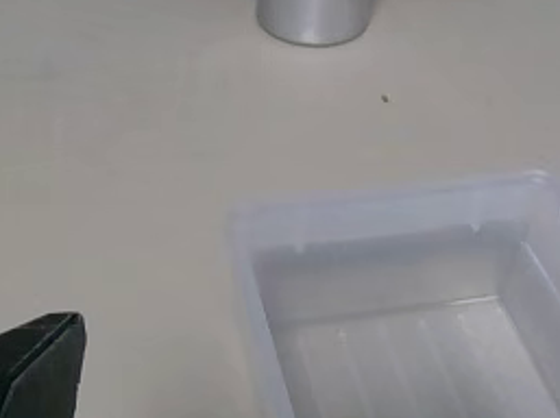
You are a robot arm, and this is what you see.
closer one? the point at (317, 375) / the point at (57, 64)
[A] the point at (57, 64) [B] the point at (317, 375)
B
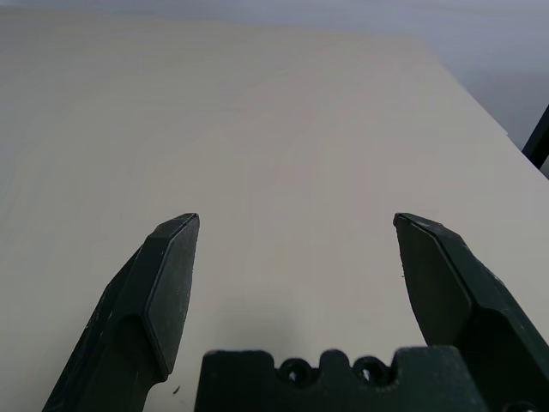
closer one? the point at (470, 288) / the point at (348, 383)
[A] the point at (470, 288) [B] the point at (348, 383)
B
